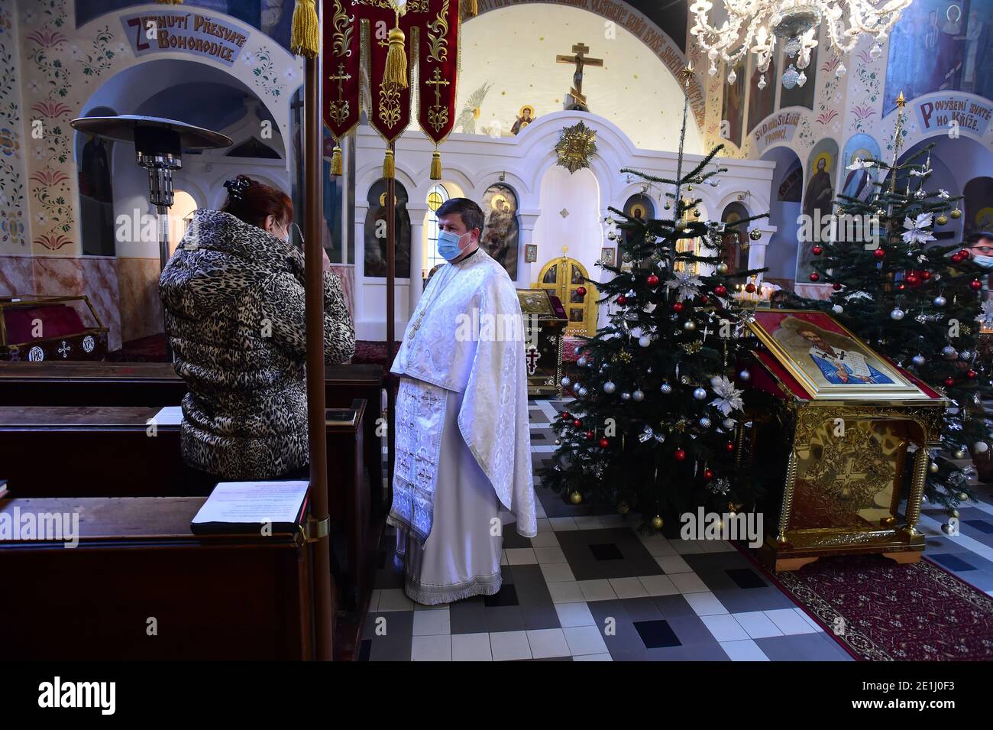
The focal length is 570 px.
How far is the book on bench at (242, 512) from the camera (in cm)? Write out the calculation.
Edges: (198, 509), (305, 508)
Physical size ≈ 30.5 cm
Size in the image = √((305 − 198)² + (509 − 508)²) = 107 px
Distance = focal length × physical size / size in the image = 570 × 30.5 / 107 = 162.5 cm
